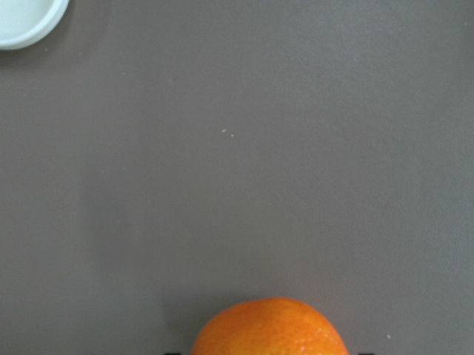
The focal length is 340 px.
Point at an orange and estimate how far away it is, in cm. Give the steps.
Position in the image: (275, 325)
Edge pixels: (204, 326), (332, 326)
Size in the image = 332 − 204 = 128 px
Real size ≈ 5.5 cm
Distance from the camera = focal length × real size / size in the image = 340 × 5.5 / 128 = 14.6 cm
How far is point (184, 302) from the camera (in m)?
0.175
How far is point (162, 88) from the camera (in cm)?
17.8
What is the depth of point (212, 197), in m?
0.174
